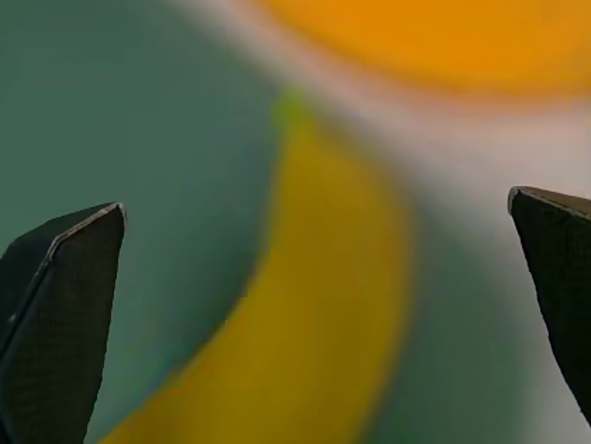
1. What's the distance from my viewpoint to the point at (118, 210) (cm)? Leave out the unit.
9.5
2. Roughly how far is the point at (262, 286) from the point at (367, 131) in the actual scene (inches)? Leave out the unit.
2.8
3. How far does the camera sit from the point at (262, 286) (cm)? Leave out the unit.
14.1
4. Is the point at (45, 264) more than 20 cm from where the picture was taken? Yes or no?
No.
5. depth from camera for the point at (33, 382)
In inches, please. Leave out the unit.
2.5
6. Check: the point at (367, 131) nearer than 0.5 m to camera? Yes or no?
Yes.
